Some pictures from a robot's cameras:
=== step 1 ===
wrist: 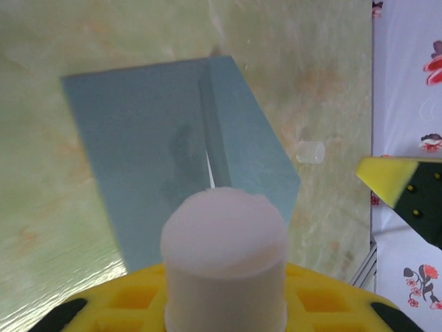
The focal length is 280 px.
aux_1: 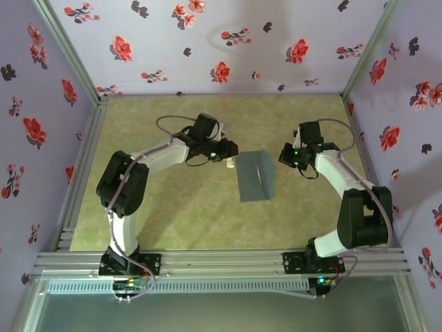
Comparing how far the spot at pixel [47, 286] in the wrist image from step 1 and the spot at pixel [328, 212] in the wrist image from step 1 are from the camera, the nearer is the spot at pixel [47, 286] in the wrist image from step 1.
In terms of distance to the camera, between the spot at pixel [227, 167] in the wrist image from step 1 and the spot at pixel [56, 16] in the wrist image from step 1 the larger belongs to the spot at pixel [227, 167] in the wrist image from step 1.
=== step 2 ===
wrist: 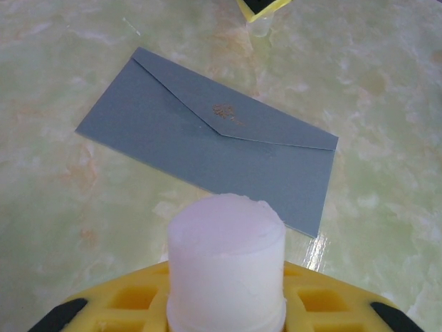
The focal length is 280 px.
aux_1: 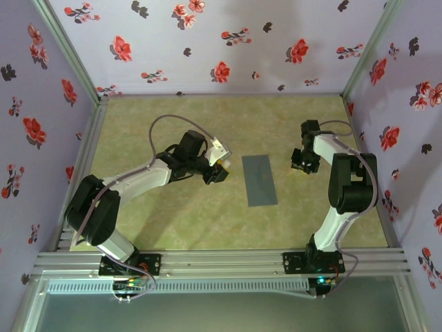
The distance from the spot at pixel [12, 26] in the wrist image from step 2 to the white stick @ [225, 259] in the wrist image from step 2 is 32 cm.
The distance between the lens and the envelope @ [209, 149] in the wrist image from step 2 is 25 cm.
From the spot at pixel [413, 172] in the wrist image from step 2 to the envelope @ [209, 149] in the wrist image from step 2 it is 22 cm.
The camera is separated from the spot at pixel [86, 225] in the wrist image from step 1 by 16 cm.
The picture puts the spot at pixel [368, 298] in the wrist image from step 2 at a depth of 6 cm.
